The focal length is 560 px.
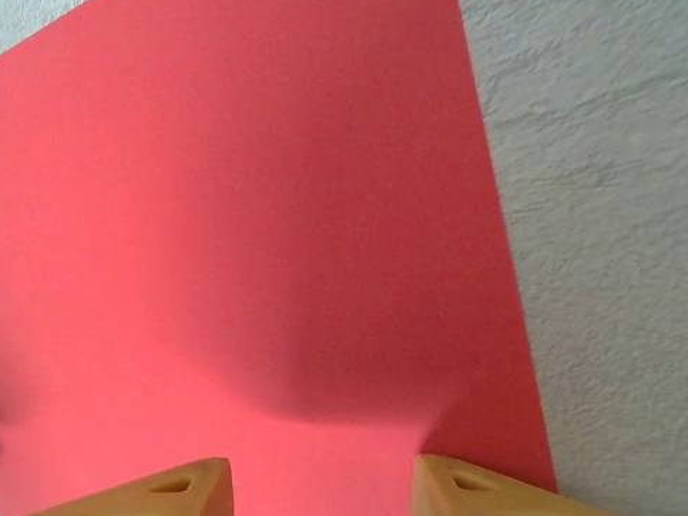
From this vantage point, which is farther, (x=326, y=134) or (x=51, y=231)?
(x=51, y=231)

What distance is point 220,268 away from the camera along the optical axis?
9.7 centimetres

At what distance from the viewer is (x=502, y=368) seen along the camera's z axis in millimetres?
79

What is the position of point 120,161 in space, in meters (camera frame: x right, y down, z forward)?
(-0.040, -0.017, 0.099)

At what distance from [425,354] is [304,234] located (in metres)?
0.026

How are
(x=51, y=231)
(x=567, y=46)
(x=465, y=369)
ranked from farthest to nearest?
(x=51, y=231) → (x=465, y=369) → (x=567, y=46)

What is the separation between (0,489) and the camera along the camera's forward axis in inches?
7.21

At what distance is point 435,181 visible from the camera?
0.240 ft

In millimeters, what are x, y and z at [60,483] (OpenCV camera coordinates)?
(-85, 67, 161)

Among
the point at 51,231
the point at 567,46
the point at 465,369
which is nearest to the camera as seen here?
the point at 567,46

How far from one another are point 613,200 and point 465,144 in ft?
0.059

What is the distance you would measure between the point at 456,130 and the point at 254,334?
51 mm

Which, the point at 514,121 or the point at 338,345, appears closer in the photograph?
the point at 514,121

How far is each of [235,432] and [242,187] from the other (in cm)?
5.3

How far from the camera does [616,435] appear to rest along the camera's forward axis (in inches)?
2.94

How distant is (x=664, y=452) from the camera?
0.072 m

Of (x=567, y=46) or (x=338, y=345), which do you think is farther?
(x=338, y=345)

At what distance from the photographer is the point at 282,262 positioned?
0.090 meters

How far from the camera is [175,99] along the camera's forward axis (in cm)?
8.8

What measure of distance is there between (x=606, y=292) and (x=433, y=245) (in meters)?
0.022

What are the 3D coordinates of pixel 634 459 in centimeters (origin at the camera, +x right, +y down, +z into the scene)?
(3.9, 2.7, 7.5)

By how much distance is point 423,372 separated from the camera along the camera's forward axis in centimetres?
8.5

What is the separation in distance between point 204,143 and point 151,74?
0.54 inches
